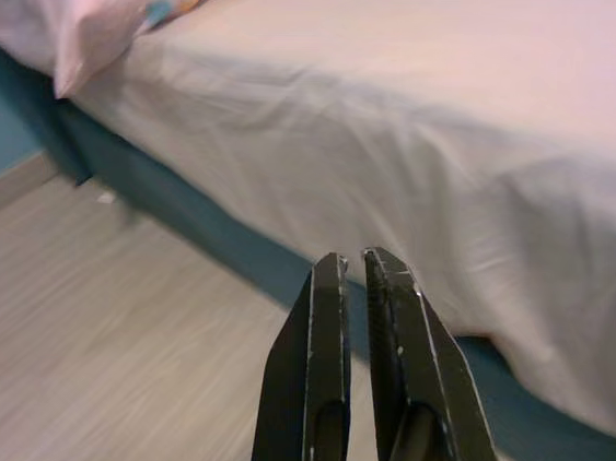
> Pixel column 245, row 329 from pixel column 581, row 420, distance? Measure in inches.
18.6 inches
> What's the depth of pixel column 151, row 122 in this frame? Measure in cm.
58.8 centimeters
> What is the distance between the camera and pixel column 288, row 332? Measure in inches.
3.2 inches
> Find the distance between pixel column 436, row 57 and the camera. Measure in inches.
14.8 inches
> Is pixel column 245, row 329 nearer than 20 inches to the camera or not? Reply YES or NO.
NO
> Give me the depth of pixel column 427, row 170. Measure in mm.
345 millimeters
